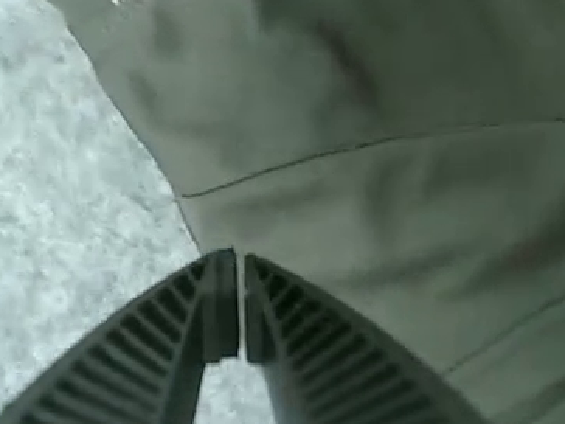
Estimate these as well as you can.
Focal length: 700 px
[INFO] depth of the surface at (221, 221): 21 cm
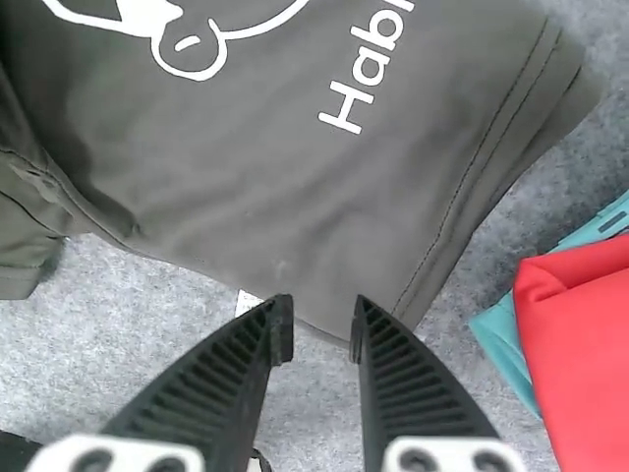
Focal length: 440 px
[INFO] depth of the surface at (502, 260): 22 cm
